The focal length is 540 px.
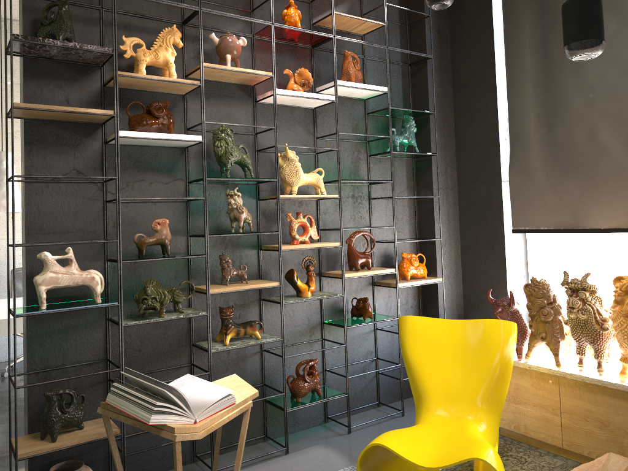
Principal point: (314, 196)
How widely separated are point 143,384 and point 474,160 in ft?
10.0

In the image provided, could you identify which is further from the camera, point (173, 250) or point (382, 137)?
point (382, 137)

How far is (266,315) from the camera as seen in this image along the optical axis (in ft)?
12.0

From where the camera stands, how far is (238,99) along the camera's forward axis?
364 centimetres

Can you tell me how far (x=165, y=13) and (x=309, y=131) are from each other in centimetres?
126

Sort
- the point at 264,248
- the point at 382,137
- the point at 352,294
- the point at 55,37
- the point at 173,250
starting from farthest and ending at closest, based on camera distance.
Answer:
the point at 382,137, the point at 352,294, the point at 264,248, the point at 173,250, the point at 55,37

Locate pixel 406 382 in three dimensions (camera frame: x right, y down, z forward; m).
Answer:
(0.74, 1.50, 4.36)

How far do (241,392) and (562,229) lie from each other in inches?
97.5

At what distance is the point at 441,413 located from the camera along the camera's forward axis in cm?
286

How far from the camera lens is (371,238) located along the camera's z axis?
423 cm

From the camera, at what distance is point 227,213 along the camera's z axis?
3373mm

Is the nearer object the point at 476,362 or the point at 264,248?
the point at 476,362

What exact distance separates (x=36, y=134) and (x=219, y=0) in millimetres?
1466

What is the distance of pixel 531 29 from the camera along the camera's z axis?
13.2 feet

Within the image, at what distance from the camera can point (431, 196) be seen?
4.26 meters

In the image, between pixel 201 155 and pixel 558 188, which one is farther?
pixel 558 188

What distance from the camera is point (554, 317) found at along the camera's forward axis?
10.6 feet

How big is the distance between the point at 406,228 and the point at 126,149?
2.32m

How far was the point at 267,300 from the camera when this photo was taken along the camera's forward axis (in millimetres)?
3589

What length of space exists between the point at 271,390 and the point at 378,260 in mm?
1282

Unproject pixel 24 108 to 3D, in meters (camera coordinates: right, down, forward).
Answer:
(-1.42, -0.43, 2.66)

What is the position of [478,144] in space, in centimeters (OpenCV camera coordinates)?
(133, -42, 440)

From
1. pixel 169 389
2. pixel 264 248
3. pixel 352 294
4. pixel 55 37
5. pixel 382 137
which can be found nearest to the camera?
pixel 169 389
